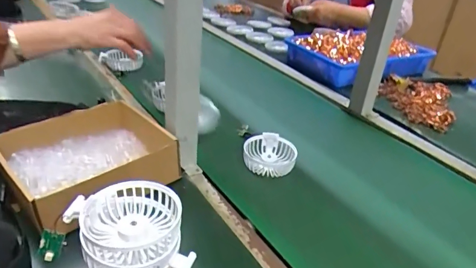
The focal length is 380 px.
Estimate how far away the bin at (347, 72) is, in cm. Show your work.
Edge pixels: (284, 41), (433, 58)
Physical size ≈ 40.5 cm
Size in pixels = sqrt((433 - 284)^2 + (58 - 41)^2) = 150 px
Depth = focal length * physical size / size in pixels = 380 * 40.5 / 150 = 102.6 cm
